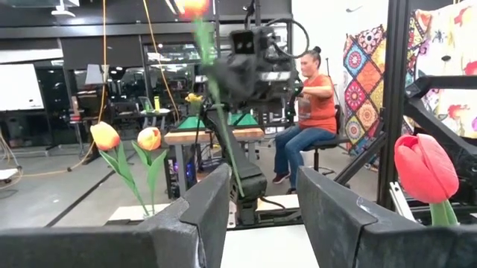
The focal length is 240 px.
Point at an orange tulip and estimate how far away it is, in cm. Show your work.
Pixel: (106, 138)
Edge pixels: (98, 123), (111, 148)
Size in pixels = √((111 - 98)² + (148 - 123)²) = 28 px
Real size ≈ 4.5 cm
Distance = focal length × real size / size in pixels = 240 × 4.5 / 28 = 38.6 cm
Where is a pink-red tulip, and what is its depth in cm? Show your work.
Pixel: (426, 170)
Edge pixels: (414, 136), (436, 202)
Size in pixels = √((436 - 414)² + (202 - 136)²) = 70 px
Real size ≈ 4.6 cm
Distance = focal length × real size / size in pixels = 240 × 4.6 / 70 = 15.8 cm
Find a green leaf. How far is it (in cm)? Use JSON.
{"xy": [143, 155], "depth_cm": 41.2}
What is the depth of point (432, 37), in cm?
211.7
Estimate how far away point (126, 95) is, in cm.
376.1
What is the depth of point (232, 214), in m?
0.64
